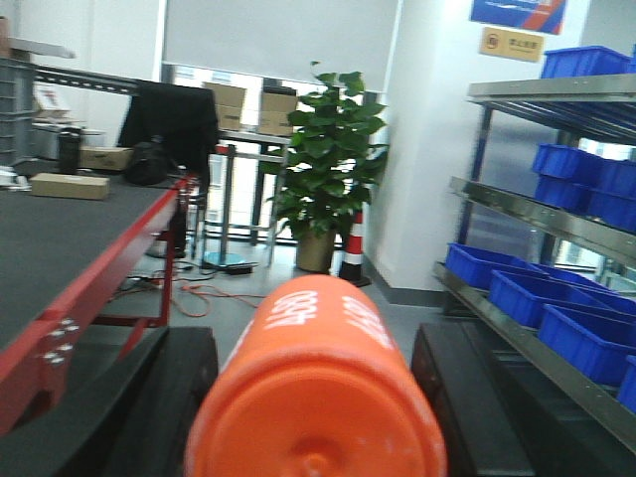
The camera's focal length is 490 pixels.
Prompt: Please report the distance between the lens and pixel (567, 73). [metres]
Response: 2.76 meters.

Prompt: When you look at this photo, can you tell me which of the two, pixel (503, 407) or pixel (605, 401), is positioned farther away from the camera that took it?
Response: Pixel (605, 401).

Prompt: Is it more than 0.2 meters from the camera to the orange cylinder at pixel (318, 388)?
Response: No.

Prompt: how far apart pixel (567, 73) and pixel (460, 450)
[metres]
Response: 3.16 meters.

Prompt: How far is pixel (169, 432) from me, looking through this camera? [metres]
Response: 0.08 meters.

